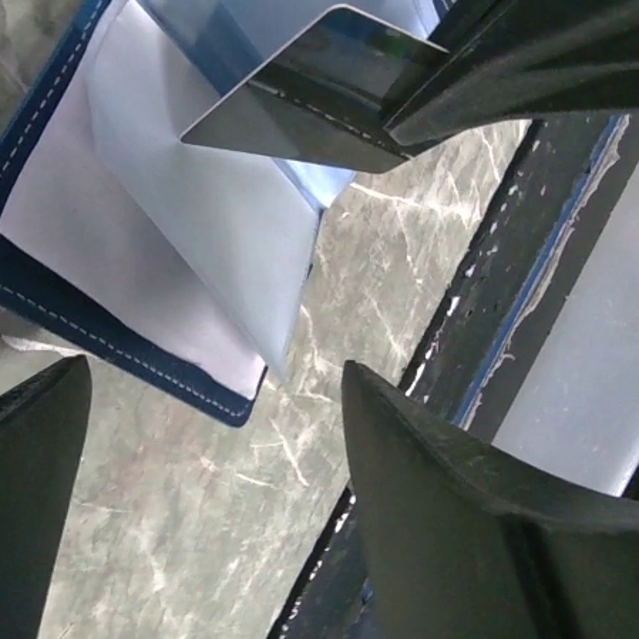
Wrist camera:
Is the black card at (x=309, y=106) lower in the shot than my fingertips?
No.
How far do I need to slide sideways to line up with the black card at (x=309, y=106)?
It comes to 23 mm right.
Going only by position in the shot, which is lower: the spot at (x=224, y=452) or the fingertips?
The spot at (x=224, y=452) is lower in the shot.
